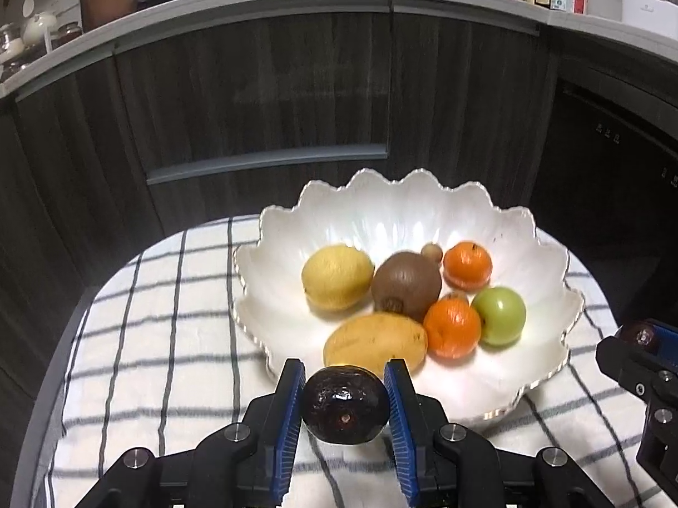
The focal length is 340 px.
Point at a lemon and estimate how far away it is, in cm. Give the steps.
Pixel: (337, 277)
Edge pixels: (303, 267), (368, 289)
Apparent size = sqrt((368 - 303)**2 + (289 - 267)**2) = 69 px
True size ~ 5.7 cm
Depth = focal length * true size / apparent size = 340 * 5.7 / 69 = 28.1 cm
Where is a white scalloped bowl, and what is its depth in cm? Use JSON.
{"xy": [380, 216], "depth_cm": 37.0}
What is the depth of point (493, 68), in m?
0.608
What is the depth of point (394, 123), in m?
0.700
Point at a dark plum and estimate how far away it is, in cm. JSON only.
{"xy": [343, 404], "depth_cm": 10.3}
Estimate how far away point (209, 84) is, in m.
0.592
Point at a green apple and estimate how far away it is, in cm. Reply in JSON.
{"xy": [501, 309], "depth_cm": 24.7}
